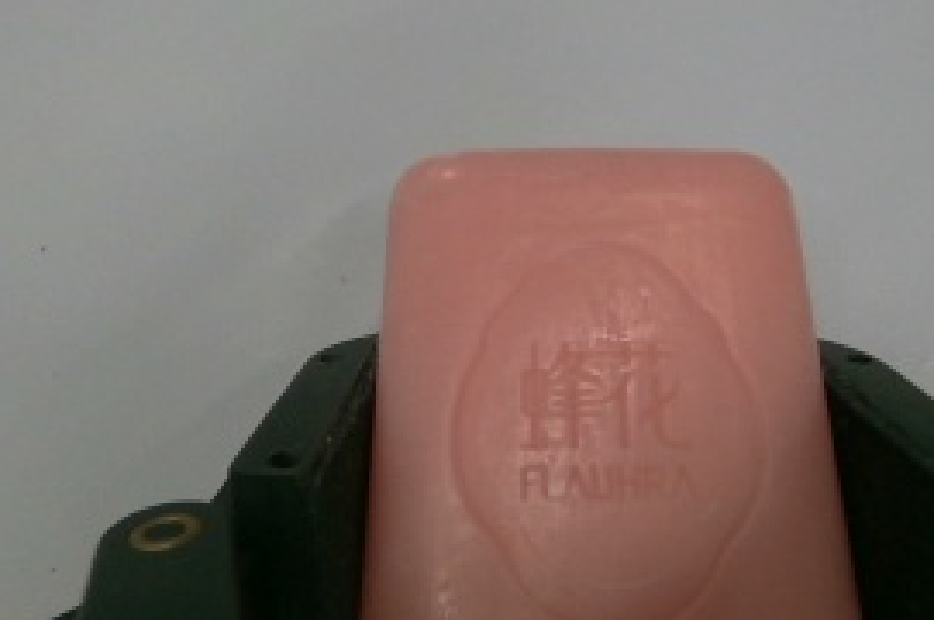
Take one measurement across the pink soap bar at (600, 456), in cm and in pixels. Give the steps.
Physical size ≈ 4.9 cm
Edge pixels: (377, 456), (832, 456)
Size in the image = 832 - 377 = 455 px
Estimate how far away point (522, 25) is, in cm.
13.7
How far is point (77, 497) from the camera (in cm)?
10.6
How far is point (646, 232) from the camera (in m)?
0.085
